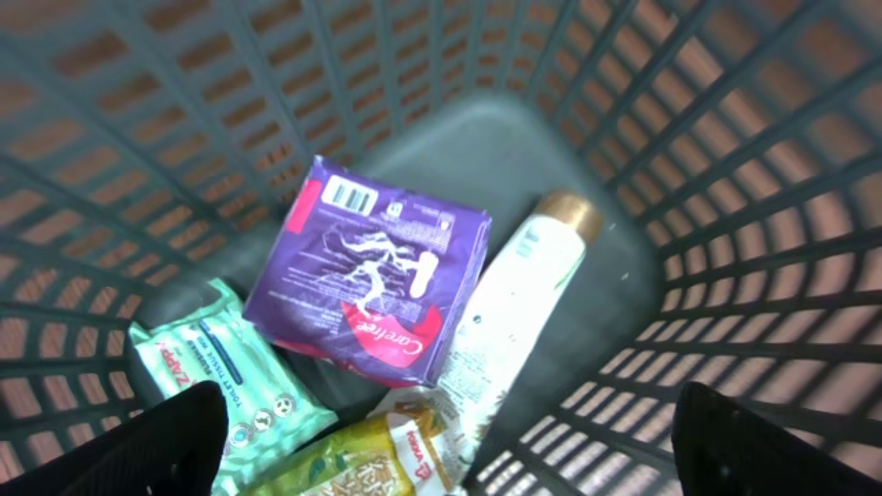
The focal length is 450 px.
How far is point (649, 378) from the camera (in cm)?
25.5
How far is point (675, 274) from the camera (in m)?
0.323
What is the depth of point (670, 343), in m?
0.273
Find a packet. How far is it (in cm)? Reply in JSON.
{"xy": [207, 346], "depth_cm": 29.1}
